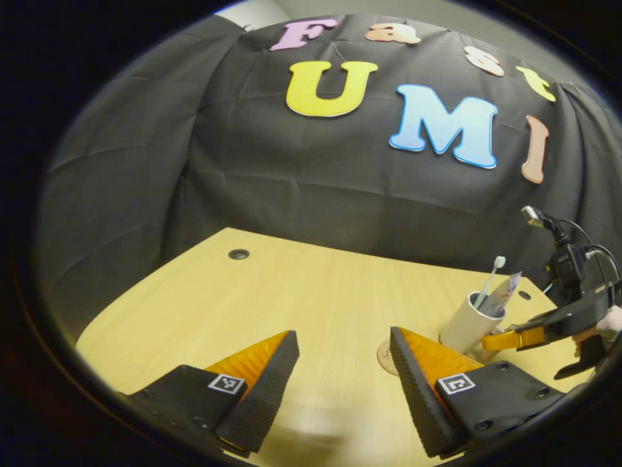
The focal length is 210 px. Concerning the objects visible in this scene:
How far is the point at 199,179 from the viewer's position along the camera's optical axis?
0.741 meters

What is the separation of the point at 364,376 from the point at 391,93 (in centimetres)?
84.6

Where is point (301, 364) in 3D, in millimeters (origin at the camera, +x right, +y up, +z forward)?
(-23, -215, 246)

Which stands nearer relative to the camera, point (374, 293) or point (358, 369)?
point (358, 369)

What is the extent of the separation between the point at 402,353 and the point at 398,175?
61.8 centimetres

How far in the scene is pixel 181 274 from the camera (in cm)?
42.1

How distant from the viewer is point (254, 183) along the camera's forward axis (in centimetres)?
70.2

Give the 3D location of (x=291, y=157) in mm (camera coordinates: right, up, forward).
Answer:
(-73, 286, 648)

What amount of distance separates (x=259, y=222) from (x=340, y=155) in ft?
1.267

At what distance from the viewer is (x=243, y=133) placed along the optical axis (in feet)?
2.133

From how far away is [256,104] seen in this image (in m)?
0.607

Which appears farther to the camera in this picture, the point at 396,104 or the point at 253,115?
the point at 253,115

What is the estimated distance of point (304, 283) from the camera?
45.1cm

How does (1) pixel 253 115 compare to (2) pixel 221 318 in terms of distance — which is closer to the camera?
(2) pixel 221 318

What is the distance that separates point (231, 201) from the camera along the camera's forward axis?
2.437 ft

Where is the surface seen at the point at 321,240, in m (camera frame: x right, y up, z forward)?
(0.037, -0.027, 0.718)

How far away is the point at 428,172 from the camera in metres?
0.564

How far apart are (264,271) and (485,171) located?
787 mm

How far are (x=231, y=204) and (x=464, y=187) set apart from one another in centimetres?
84.1

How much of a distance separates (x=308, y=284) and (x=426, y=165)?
0.543 meters

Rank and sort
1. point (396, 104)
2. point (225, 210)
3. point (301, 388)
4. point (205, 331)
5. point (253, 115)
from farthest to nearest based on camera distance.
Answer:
point (225, 210), point (253, 115), point (396, 104), point (205, 331), point (301, 388)

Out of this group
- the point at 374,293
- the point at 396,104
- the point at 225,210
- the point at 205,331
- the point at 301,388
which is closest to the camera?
the point at 301,388

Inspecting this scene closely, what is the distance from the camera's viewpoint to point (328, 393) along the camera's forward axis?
197mm
